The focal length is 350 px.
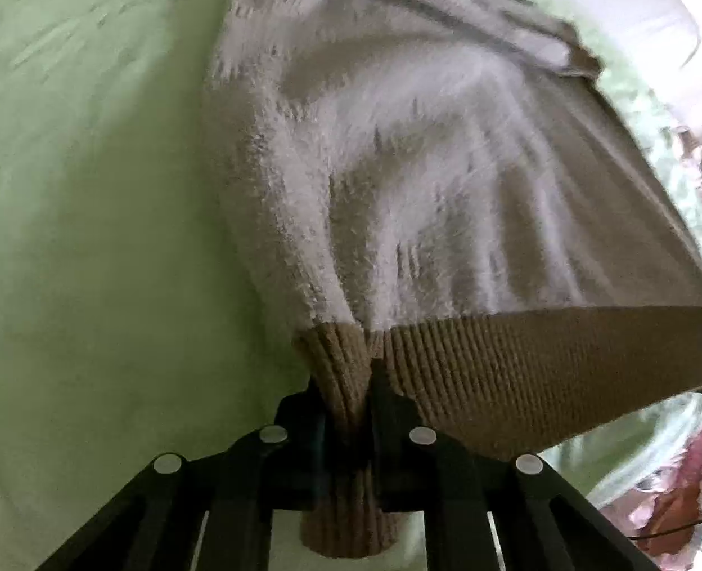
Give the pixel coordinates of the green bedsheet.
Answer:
(46, 183)

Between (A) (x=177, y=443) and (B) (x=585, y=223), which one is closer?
(A) (x=177, y=443)

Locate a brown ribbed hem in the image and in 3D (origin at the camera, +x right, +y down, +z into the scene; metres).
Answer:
[524,363], at (0.083, 0.037, 0.150)

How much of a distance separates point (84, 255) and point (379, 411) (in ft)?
0.439

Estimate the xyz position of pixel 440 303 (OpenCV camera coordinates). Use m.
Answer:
(0.040, 0.008, 0.152)

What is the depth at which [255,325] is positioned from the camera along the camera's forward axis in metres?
0.138

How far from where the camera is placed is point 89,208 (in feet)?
0.406

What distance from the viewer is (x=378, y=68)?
0.605 feet

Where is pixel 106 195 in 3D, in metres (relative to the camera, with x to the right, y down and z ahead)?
(-0.112, -0.041, 0.128)

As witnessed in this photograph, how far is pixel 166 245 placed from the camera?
0.432 ft

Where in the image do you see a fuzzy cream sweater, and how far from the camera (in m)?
(412, 155), 0.173 m

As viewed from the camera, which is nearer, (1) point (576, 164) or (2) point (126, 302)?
(2) point (126, 302)

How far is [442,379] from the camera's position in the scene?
0.457ft

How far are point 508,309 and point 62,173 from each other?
0.233 metres

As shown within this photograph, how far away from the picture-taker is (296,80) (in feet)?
0.531

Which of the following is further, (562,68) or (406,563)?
(562,68)

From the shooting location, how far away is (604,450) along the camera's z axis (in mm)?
191

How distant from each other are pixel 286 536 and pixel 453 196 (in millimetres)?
183

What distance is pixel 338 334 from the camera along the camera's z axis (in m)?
0.098

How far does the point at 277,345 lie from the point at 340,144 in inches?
3.87
